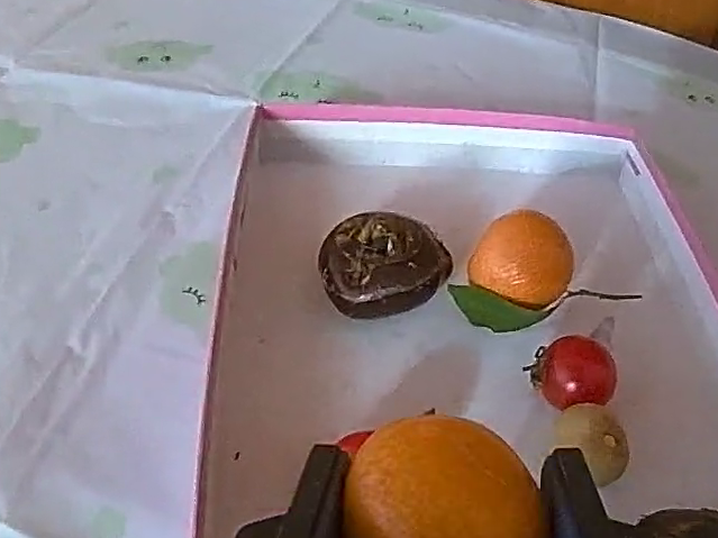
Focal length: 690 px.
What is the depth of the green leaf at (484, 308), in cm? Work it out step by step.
Actual size ≈ 3.3 cm
Opposite edges: (454, 301), (540, 322)
Apparent size = √((540 − 454)² + (322 − 301)²) = 89 px
Distance = focal length × actual size / apparent size = 690 × 3.3 / 89 = 25.6 cm
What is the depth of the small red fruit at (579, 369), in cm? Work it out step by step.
Actual size ≈ 3.0 cm
Opposite edges: (530, 377), (615, 365)
Apparent size = √((615 − 530)² + (377 − 365)²) = 86 px
Distance = focal length × actual size / apparent size = 690 × 3.0 / 86 = 24.1 cm
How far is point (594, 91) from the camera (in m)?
0.425
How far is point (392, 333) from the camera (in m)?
0.259
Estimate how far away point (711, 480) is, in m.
0.233
